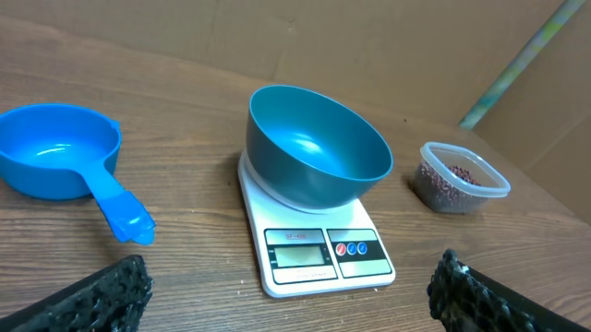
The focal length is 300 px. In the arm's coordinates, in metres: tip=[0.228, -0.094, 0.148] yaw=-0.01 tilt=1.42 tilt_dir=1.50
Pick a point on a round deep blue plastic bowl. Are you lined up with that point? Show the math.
Round deep blue plastic bowl: pixel (319, 152)
Spot straight below the gripper: below the picture
Gap right in the picture ≈ 0.081 m
Gap up in the picture ≈ 0.282 m
Picture right, in the arm's axes = (cos(yaw), sin(yaw)) = (cos(-0.01), sin(-0.01)) = (1.000, -0.010)
Picture up, in the arm's axes = (-sin(yaw), cos(yaw)) = (0.010, 1.000)
Move = gap right × picture right + gap up × picture up = 0.081 × (1.000, -0.010) + 0.282 × (0.010, 1.000) = (0.084, 0.281) m
New position = tip + move = (0.228, -0.094) + (0.084, 0.281) = (0.312, 0.187) m
Distance to move = √(0.084² + 0.281²) = 0.293 m
Lined up (within 0.02 m)? 0.293 ≥ 0.02, so no
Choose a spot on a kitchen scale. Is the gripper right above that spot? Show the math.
Kitchen scale: pixel (320, 250)
Spot straight below the gripper: below the picture
Gap right in the picture ≈ 0.087 m
Gap up in the picture ≈ 0.140 m
Picture right, in the arm's axes = (cos(yaw), sin(yaw)) = (cos(-0.01), sin(-0.01)) = (1.000, -0.010)
Picture up, in the arm's axes = (-sin(yaw), cos(yaw)) = (0.010, 1.000)
Move = gap right × picture right + gap up × picture up = 0.087 × (1.000, -0.010) + 0.140 × (0.010, 1.000) = (0.088, 0.139) m
New position = tip + move = (0.228, -0.094) + (0.088, 0.139) = (0.316, 0.045) m
Distance to move = √(0.088² + 0.139²) = 0.165 m
Lined up (within 0.02 m)? 0.165 ≥ 0.02, so no
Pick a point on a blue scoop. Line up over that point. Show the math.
Blue scoop: pixel (60, 138)
Spot straight below the gripper: below the picture
Gap right in the picture ≈ -0.184 m
Gap up in the picture ≈ 0.188 m
Picture right, in the arm's axes = (cos(yaw), sin(yaw)) = (cos(-0.01), sin(-0.01)) = (1.000, -0.010)
Picture up, in the arm's axes = (-sin(yaw), cos(yaw)) = (0.010, 1.000)
Move = gap right × picture right + gap up × picture up = -0.184 × (1.000, -0.010) + 0.188 × (0.010, 1.000) = (-0.182, 0.190) m
New position = tip + move = (0.228, -0.094) + (-0.182, 0.190) = (0.046, 0.096) m
Distance to move = √((-0.182)² + 0.190²) = 0.263 m
Already lined up (within 0.02 m)? 0.263 ≥ 0.02, so no
